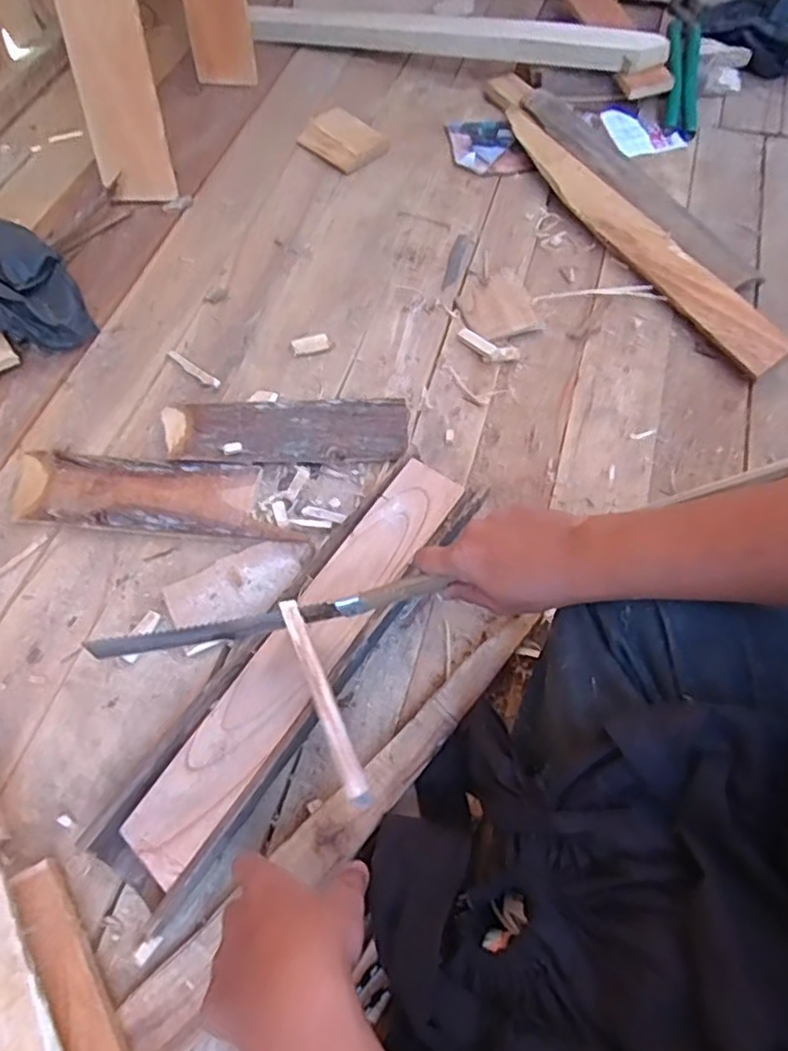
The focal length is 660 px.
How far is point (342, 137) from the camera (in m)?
0.93
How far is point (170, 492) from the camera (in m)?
0.65
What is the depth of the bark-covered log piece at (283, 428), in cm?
68.0
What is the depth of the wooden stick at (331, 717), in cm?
44.7
